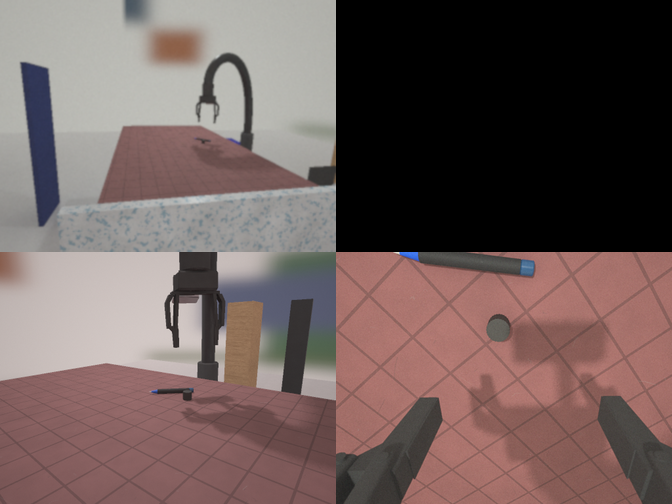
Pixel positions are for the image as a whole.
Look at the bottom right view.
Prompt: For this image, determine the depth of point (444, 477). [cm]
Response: About 34.4 cm

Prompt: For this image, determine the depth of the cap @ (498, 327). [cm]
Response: About 22.1 cm

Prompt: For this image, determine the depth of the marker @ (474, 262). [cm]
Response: About 20.3 cm

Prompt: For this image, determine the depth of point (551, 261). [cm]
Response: About 21.3 cm

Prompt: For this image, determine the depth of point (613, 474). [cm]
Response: About 33.4 cm

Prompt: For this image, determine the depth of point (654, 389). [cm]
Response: About 26.9 cm

